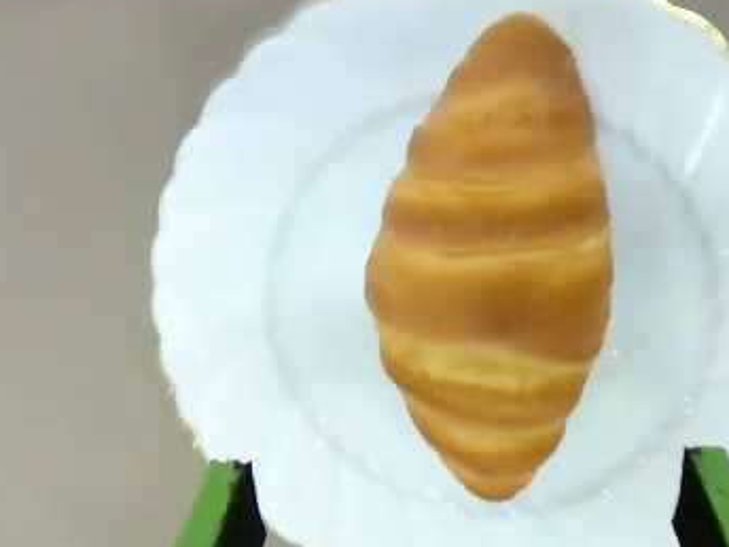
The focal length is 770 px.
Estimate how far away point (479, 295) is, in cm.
19.3
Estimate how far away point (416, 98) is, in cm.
21.8
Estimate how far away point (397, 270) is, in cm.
20.4
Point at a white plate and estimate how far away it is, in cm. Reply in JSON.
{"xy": [719, 348], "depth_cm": 22.8}
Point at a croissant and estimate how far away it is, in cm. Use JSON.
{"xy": [488, 274], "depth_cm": 19.3}
